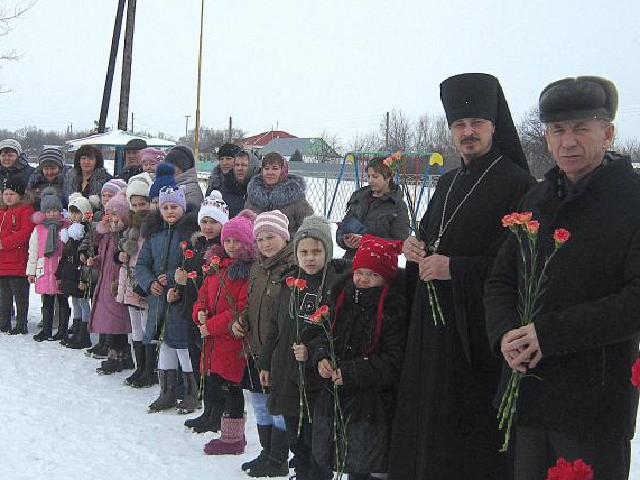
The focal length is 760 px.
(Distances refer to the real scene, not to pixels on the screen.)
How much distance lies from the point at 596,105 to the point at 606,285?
619 millimetres

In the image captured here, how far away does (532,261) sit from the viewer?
8.19ft

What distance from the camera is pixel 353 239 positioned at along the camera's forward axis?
5.45 m

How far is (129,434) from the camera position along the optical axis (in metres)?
5.03

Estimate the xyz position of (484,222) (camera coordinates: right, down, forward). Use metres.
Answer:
(0.67, -0.07, 3.19)

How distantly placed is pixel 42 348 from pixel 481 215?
5594 mm

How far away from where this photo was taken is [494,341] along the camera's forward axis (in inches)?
109

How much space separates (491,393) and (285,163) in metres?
3.62

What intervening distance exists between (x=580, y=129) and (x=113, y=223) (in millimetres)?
4937

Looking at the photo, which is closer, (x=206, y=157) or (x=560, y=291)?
(x=560, y=291)

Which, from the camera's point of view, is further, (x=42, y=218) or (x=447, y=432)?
(x=42, y=218)

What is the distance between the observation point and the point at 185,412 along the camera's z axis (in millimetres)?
5573

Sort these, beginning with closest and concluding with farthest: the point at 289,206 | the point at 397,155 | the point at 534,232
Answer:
the point at 534,232
the point at 397,155
the point at 289,206

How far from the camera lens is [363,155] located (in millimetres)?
17028

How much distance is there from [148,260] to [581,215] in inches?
163

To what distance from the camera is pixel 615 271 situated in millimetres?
2561

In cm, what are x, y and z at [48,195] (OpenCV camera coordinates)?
(-290, -47, 797)

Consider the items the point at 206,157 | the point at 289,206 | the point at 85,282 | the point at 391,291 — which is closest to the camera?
the point at 391,291

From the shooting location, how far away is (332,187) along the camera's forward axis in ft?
69.4

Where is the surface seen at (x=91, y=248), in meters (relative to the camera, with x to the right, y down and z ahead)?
(-2.24, 0.08, 7.32)

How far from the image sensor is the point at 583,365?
258 centimetres

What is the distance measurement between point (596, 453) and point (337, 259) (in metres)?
1.94

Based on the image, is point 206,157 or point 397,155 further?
point 206,157
